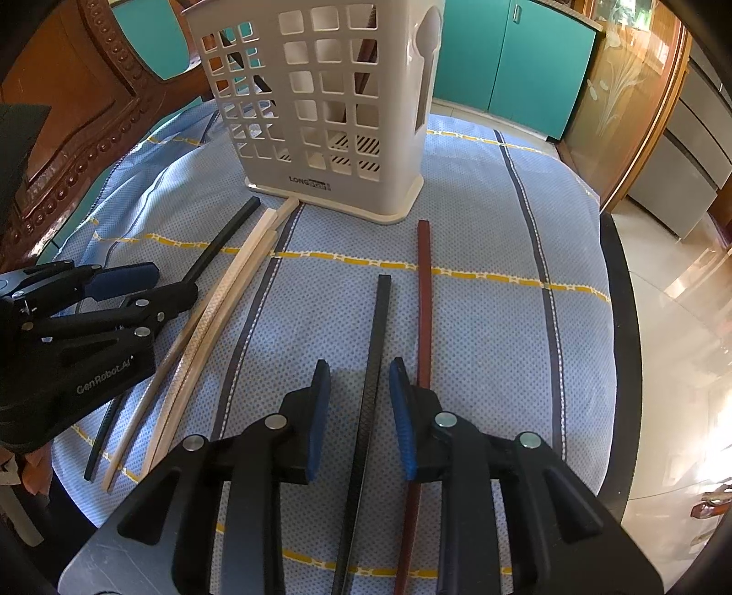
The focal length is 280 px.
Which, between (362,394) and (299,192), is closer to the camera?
(362,394)

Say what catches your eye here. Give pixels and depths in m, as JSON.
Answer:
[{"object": "red-brown chopstick", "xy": [424, 284], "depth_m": 0.150}, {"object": "black chopstick", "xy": [224, 240], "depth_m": 0.167}, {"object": "white perforated utensil holder", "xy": [330, 114], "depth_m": 0.130}]

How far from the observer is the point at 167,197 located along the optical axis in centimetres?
19.4

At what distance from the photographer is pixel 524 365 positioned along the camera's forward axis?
12.7cm

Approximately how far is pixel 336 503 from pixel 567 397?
5.07 inches

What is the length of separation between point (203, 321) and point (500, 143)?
29.4 centimetres

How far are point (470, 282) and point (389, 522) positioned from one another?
0.432 feet

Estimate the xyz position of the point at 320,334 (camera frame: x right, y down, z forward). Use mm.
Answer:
(-21, 18, 139)

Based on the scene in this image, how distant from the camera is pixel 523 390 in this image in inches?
4.76

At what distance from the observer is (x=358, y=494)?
0.327 feet

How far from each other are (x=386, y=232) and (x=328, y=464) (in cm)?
13.4

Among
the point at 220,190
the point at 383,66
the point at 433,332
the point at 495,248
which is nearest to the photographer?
the point at 383,66

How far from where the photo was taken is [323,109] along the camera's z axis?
4.94 inches

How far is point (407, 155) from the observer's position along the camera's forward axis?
0.476ft

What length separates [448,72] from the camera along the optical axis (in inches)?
41.93

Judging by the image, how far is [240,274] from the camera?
152 millimetres

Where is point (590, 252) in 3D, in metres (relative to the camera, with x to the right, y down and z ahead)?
(0.179, -0.035, 0.165)

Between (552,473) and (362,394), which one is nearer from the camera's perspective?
(552,473)
